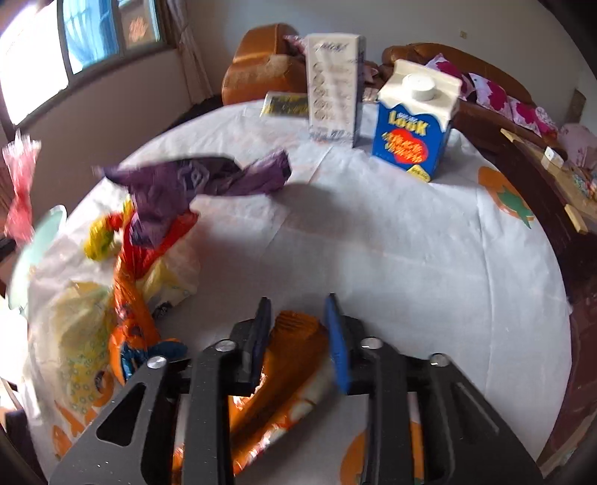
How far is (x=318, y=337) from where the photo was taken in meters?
0.11

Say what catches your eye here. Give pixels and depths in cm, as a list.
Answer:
- orange snack wrapper [287,358]: 9.8 cm
- dark flat packet [285,105]: 28.4 cm
- blue Look carton [414,123]: 16.9 cm

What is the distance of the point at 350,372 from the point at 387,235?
0.11 metres

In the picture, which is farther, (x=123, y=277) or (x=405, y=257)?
(x=405, y=257)

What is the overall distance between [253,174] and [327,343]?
0.381 feet

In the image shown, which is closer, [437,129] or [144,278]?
[144,278]

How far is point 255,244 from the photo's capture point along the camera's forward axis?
0.16 m

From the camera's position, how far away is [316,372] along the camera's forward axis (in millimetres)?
102

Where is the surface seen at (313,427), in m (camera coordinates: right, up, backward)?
(0.009, -0.088, -0.085)

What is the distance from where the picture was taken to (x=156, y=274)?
11.4cm

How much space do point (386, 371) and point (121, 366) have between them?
11.4 centimetres

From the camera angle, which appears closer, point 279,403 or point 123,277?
point 279,403

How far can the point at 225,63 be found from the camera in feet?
6.01

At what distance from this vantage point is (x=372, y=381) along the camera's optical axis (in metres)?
0.06

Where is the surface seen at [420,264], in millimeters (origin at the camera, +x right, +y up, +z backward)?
(84, -13, -138)

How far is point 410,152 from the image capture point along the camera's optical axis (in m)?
0.19

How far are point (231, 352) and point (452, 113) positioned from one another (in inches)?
9.16

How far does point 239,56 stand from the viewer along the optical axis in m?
0.95
